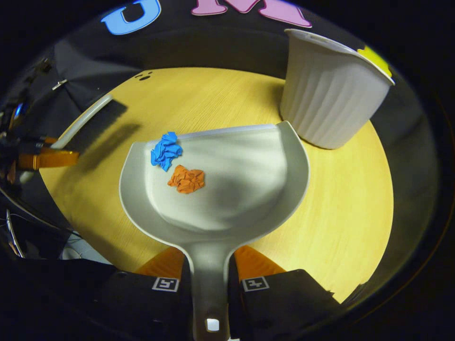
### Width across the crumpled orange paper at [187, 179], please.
1.7in

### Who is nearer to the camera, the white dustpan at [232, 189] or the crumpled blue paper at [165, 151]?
the white dustpan

